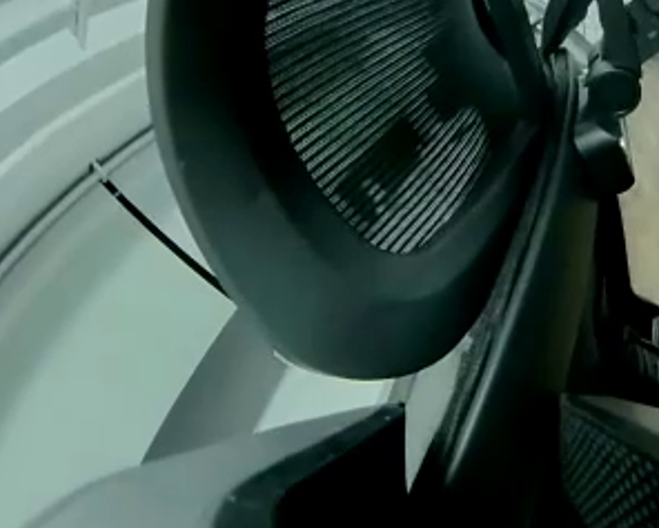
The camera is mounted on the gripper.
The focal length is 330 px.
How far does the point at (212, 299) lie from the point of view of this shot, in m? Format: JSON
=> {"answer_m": 1.391}
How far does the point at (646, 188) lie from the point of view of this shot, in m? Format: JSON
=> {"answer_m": 1.039}
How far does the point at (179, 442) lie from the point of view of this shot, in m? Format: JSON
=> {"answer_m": 0.900}
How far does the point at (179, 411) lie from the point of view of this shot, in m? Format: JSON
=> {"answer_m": 0.930}
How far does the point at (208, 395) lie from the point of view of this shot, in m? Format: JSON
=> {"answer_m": 0.977}
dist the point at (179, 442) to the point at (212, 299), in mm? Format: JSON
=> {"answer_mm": 592}
